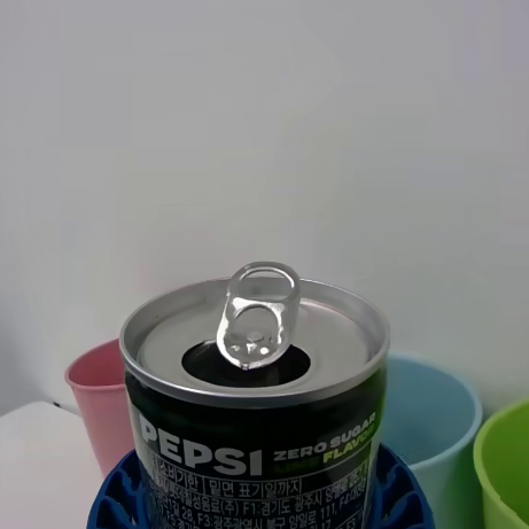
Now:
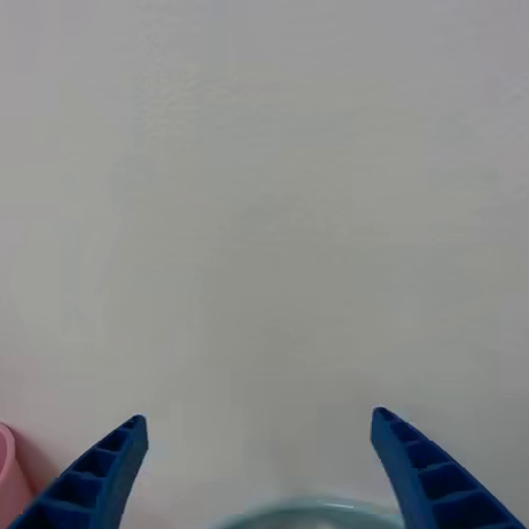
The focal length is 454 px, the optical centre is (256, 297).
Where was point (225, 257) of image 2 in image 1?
[336, 216]
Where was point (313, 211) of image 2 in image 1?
[379, 190]
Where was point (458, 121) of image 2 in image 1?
[441, 146]
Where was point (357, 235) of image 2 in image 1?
[399, 201]
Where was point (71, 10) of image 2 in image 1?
[273, 102]
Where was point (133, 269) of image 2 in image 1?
[289, 225]
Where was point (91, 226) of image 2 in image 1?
[269, 203]
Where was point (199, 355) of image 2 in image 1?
[319, 272]
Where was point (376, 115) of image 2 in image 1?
[407, 145]
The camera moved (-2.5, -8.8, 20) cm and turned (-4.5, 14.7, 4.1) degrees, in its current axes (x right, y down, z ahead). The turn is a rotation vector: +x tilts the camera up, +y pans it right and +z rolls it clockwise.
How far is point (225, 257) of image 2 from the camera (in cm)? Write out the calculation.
Match in image 1: (336, 216)
Lens distortion: small
Corrected for the turn = (336, 216) rotated by (4.5, -14.7, -4.1) degrees = (212, 178)
Parallax in y = 178 − 257 = -79 px
Pixels from centre = 178 − 297 = -119 px
Depth = (focal length × move down − pixels from centre × move ahead) / parallax = (454 × (-8.8) − (-119) × 20) / (-79) = (-3995.2 − (-2380)) / (-79) = -1615.2 / (-79) = 20.4 cm
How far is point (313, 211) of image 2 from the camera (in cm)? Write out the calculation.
Match in image 1: (379, 190)
Lens distortion: small
Corrected for the turn = (379, 190) rotated by (4.5, -14.7, -4.1) degrees = (252, 151)
Parallax in x = 252 − 313 = -61 px
Pixels from centre = 252 − 256 = -4 px
Depth = (focal length × move right − pixels from centre × move ahead) / parallax = (454 × (-2.5) − (-4) × 20) / (-61) = (-1135 − (-80)) / (-61) = -1055 / (-61) = 17.3 cm
